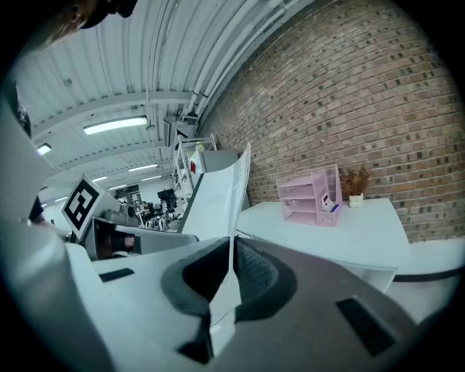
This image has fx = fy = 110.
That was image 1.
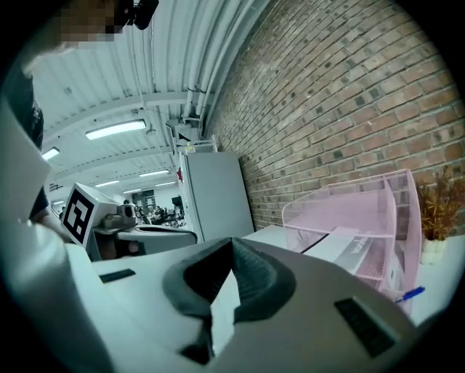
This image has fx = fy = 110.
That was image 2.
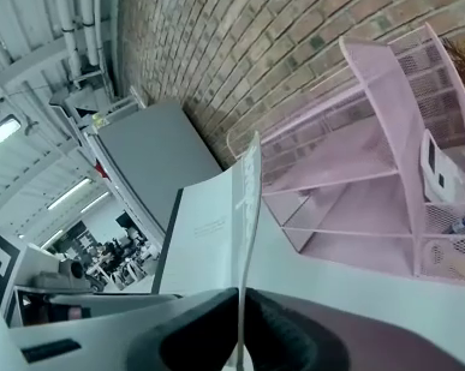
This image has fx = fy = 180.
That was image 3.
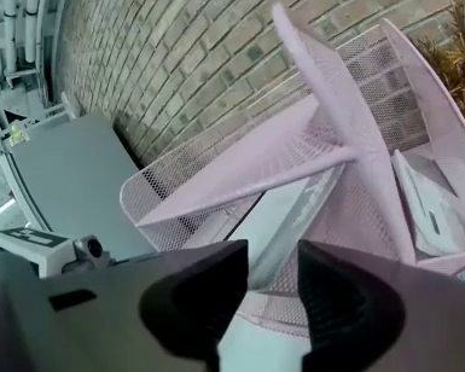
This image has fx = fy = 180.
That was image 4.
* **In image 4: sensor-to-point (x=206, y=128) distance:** 60 cm
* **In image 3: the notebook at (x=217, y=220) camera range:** 16 cm
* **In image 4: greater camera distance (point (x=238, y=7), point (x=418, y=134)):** Point (x=238, y=7)
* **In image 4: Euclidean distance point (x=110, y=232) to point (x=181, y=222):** 73 cm
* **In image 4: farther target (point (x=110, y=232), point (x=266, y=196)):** Point (x=110, y=232)
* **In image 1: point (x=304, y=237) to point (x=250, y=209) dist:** 73 cm
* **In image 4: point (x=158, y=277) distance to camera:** 6 cm
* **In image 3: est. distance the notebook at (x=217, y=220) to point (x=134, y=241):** 556 cm
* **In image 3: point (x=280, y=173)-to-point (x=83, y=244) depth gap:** 386 cm
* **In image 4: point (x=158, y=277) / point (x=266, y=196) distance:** 21 cm
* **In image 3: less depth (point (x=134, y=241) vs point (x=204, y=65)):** Point (x=204, y=65)
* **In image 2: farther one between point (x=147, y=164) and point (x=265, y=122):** Point (x=147, y=164)
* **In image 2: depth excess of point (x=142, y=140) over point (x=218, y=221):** 143 cm
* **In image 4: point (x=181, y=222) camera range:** 22 cm
